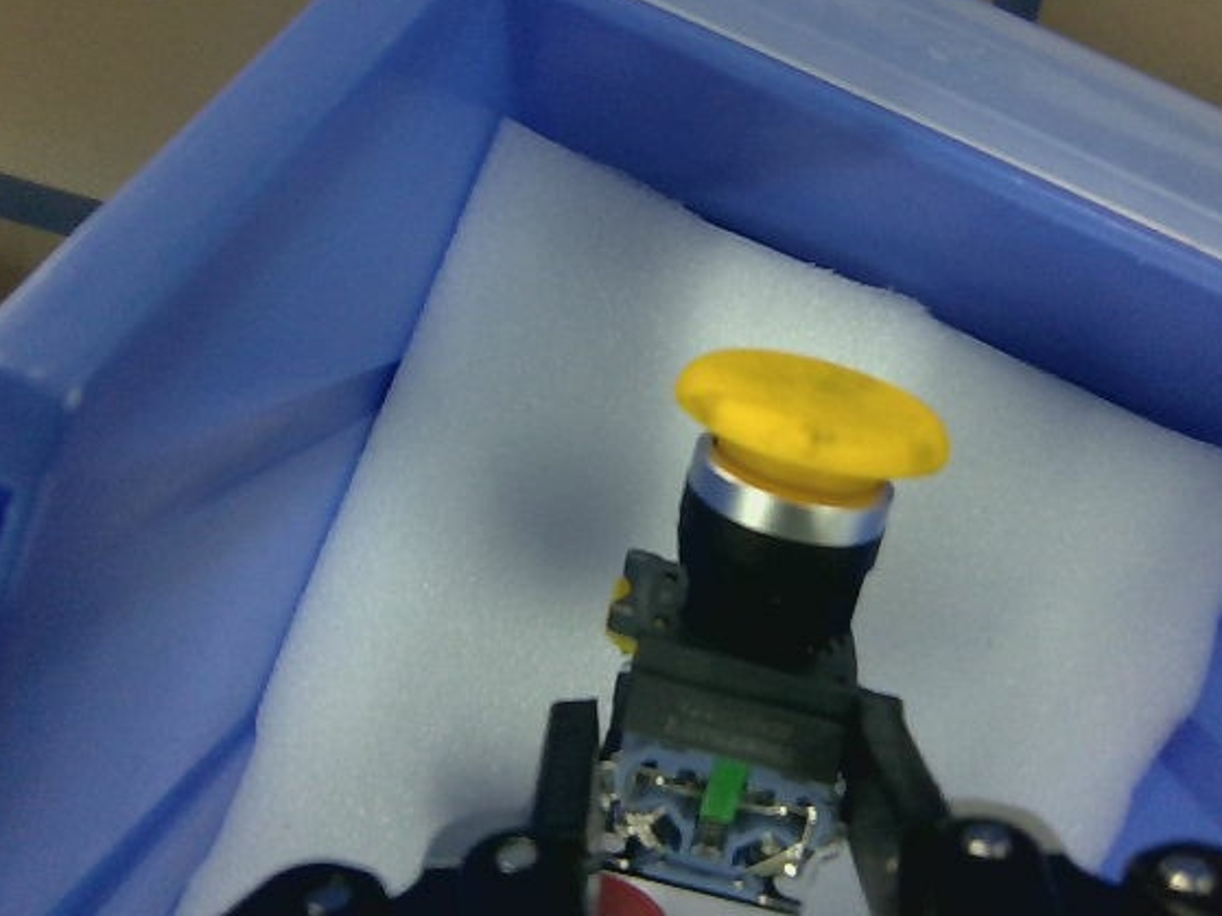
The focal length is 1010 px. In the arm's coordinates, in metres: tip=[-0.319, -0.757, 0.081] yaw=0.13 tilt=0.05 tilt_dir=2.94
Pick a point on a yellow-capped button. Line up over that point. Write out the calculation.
Yellow-capped button: pixel (807, 429)
Going straight down, the gripper lands at: (722, 764)
Offset right in the image: about 0.012 m
Offset up in the image: about 0.054 m
Image right, in the arm's axes = (cos(yaw), sin(yaw)) = (cos(0.13), sin(0.13)) = (0.992, 0.130)
Image up, in the arm's axes = (-sin(yaw), cos(yaw)) = (-0.130, 0.992)
Move = offset right * image right + offset up * image up = 0.012 * (0.992, 0.130) + 0.054 * (-0.130, 0.992) = (0.005, 0.055) m
Goal = tip + move = (-0.319, -0.757) + (0.005, 0.055) = (-0.314, -0.702) m
Length of the move = sqrt(0.005^2 + 0.055^2) = 0.055 m
Already lined up (within 0.02 m)? 0.055 >= 0.02, so no
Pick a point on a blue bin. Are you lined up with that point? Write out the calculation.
Blue bin: pixel (156, 418)
Going straight down, the gripper lands at: (722, 764)
Offset right in the image: about -0.066 m
Offset up in the image: about 0.060 m
Image right, in the arm's axes = (cos(yaw), sin(yaw)) = (cos(0.13), sin(0.13)) = (0.992, 0.130)
Image up, in the arm's axes = (-sin(yaw), cos(yaw)) = (-0.130, 0.992)
Move = offset right * image right + offset up * image up = -0.066 * (0.992, 0.130) + 0.060 * (-0.130, 0.992) = (-0.073, 0.051) m
Goal = tip + move = (-0.319, -0.757) + (-0.073, 0.051) = (-0.392, -0.706) m
Length of the move = sqrt((-0.073)^2 + 0.051^2) = 0.089 m
Lined up (within 0.02 m)? 0.089 >= 0.02, so no
